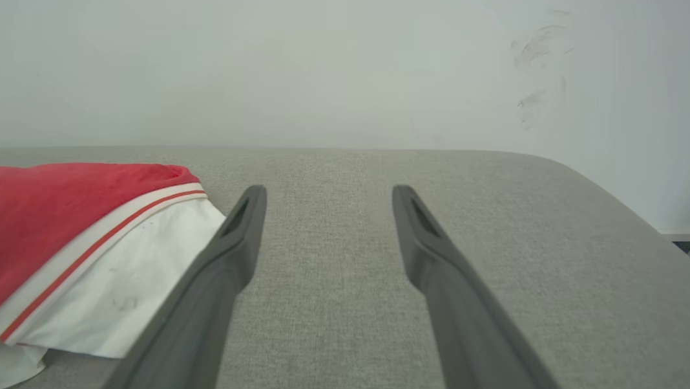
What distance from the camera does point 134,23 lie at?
1.572 feet

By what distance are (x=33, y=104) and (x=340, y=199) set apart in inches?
26.56

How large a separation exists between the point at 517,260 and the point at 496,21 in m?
0.42

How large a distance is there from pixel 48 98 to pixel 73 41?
0.14m

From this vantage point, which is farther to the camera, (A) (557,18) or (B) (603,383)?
(A) (557,18)

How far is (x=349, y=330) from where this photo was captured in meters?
0.20

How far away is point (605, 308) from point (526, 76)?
1.483ft

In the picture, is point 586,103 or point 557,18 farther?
point 586,103

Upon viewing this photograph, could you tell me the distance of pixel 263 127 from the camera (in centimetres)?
58.9

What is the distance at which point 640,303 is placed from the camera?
0.764 ft

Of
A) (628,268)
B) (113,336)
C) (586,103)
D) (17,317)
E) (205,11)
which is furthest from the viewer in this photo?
(586,103)

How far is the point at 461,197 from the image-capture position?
329mm

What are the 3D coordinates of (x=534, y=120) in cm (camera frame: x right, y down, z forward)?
(35.4, -13.9, 59.7)

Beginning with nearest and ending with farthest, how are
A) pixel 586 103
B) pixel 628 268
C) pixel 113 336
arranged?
pixel 113 336 < pixel 628 268 < pixel 586 103

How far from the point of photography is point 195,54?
0.51m

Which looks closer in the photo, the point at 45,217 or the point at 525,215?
the point at 45,217

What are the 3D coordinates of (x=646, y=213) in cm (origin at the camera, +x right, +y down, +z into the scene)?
(68.8, 4.5, 73.6)

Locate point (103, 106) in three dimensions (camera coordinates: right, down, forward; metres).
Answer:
(-0.461, -0.167, 0.555)

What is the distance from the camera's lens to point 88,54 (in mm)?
502

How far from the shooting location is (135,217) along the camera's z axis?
0.20 m

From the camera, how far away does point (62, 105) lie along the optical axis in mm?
551

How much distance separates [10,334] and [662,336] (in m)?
0.38

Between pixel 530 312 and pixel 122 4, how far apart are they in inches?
26.30
